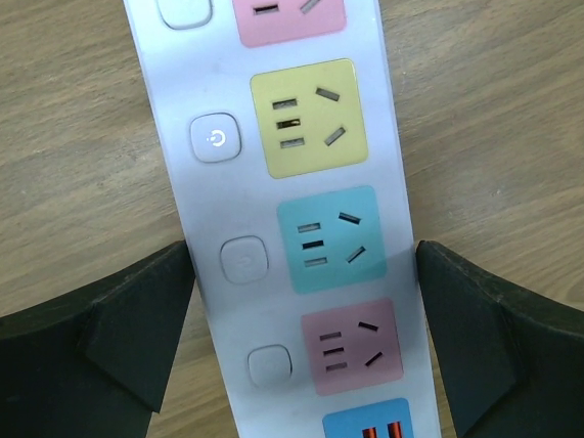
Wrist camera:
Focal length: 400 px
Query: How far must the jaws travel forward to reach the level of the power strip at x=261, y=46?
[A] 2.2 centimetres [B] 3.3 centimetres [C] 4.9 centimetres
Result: [B] 3.3 centimetres
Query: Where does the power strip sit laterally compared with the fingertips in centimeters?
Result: left: 1.3 centimetres
